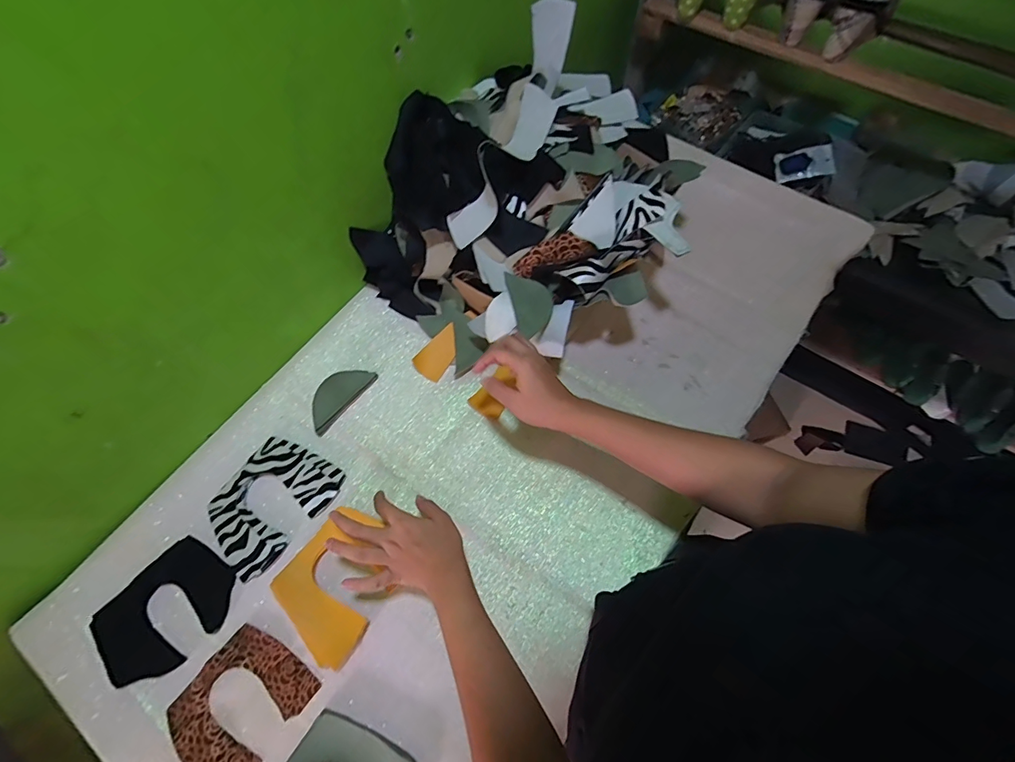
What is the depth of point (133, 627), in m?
0.539
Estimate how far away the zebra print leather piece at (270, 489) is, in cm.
58.8
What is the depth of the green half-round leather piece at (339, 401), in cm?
64.9
